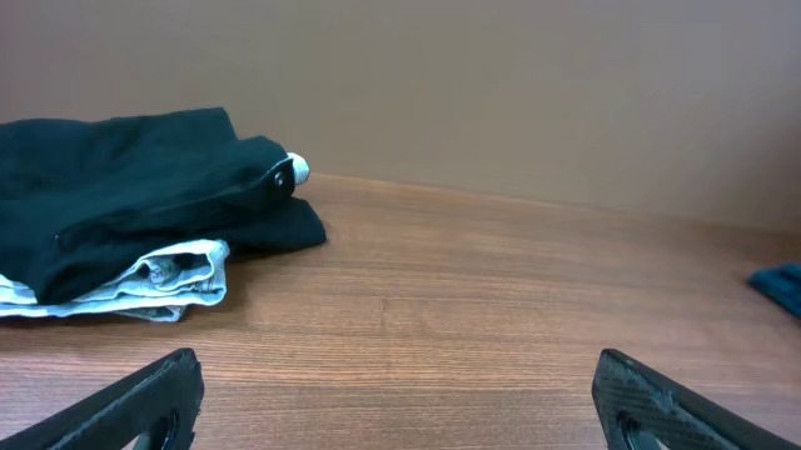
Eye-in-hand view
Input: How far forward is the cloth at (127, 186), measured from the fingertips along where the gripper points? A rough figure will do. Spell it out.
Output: nine inches
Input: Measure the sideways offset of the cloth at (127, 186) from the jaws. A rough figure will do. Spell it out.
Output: left: nine inches
